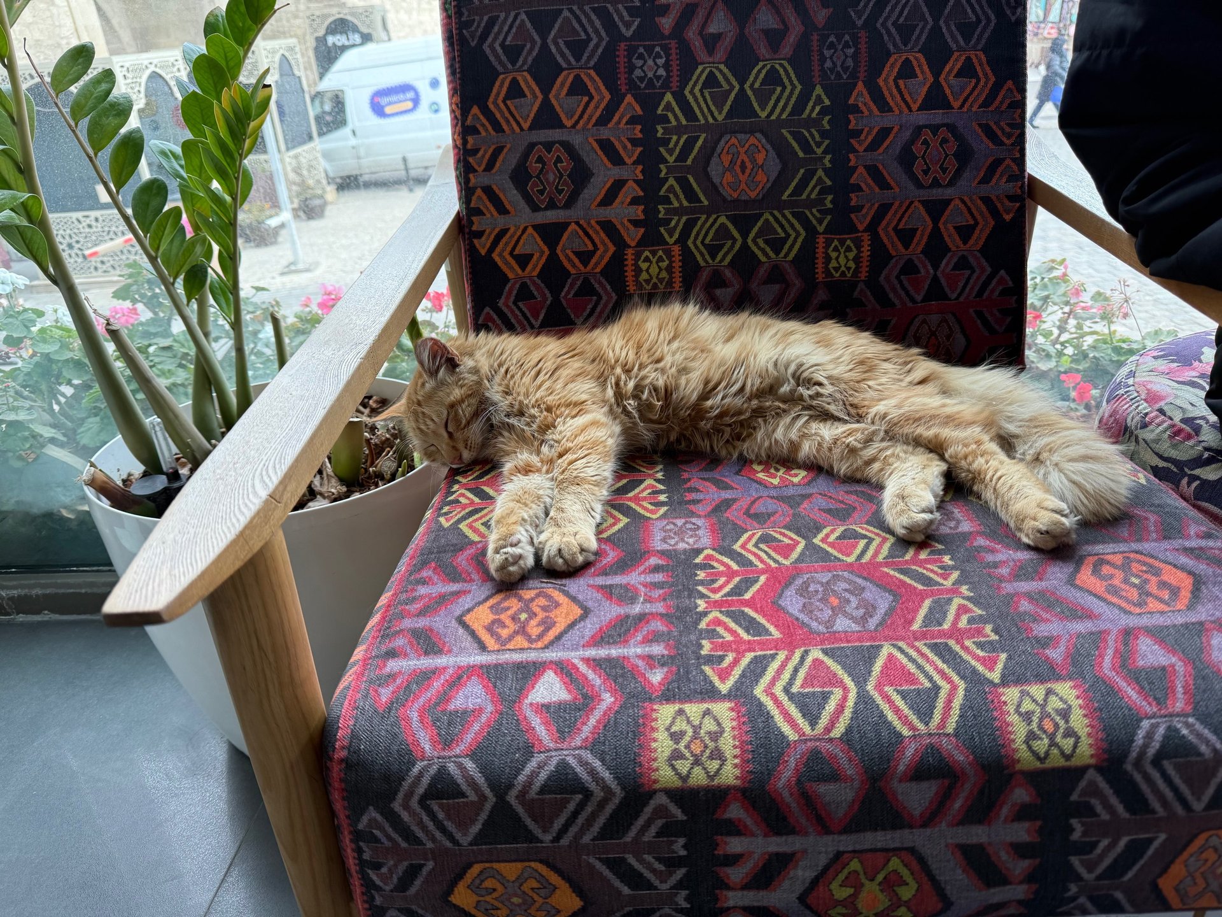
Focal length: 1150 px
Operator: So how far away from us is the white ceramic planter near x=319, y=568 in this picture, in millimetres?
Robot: 996 mm
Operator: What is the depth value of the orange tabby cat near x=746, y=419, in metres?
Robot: 1.00 m
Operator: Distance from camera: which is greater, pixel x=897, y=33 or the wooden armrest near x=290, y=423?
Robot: Pixel x=897, y=33
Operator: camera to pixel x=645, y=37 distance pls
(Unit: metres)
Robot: 1.00 m
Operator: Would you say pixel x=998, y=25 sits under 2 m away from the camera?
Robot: Yes
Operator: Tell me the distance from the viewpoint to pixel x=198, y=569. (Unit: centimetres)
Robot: 60 cm
